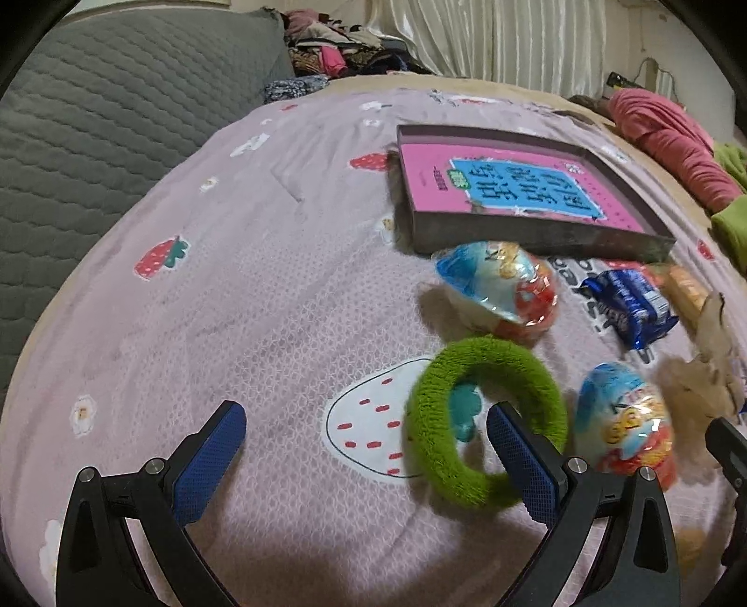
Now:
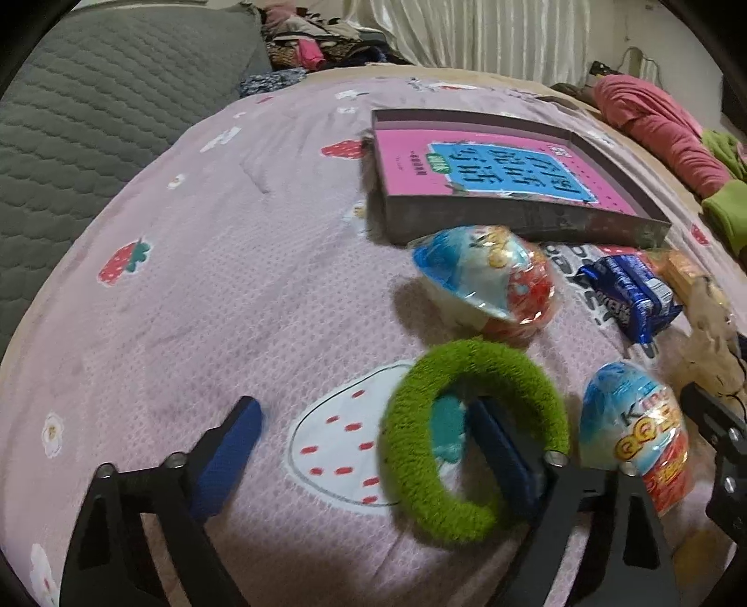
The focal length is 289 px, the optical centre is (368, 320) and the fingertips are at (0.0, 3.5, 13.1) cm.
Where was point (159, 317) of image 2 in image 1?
[201, 310]
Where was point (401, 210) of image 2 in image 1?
[425, 225]
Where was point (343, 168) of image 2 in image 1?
[371, 181]
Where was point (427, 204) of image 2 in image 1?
[449, 220]
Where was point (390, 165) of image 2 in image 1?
[414, 180]
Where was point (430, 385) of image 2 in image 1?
[449, 373]
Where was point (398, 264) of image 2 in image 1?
[422, 272]
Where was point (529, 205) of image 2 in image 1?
[540, 222]
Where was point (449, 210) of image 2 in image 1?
[467, 226]
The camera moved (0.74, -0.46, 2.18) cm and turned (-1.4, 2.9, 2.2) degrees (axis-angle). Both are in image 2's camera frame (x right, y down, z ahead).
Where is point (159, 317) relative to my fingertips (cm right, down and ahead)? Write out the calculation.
In image 1: (201, 310)
Lens distortion: too large to triangulate
Depth by eye ≈ 14.3 cm
Right of the camera ≈ -12.8 cm
Down from the camera ≈ -0.1 cm
From the fingertips = (right, down, depth) - fingertips = (-12.8, -0.1, 14.3) - (0.0, 3.5, 13.1) = (-12.8, -3.6, 1.2) cm
Between the fingers? no
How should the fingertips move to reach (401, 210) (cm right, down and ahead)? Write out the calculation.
In image 1: (425, 225)
Lens distortion: small
Corrected for the turn = (425, 225) rotated by (1.4, -2.9, -2.2) degrees = (407, 216)
Disparity in x = 407 - 401 = 6 px, too small to triangulate
Depth by eye ≈ 17.1 cm
Right of the camera ≈ 2.0 cm
Down from the camera ≈ -6.8 cm
From the fingertips = (right, down, depth) - fingertips = (2.0, -6.8, 17.1) - (0.0, 3.5, 13.1) = (2.0, -10.3, 4.0) cm
Between the fingers? no
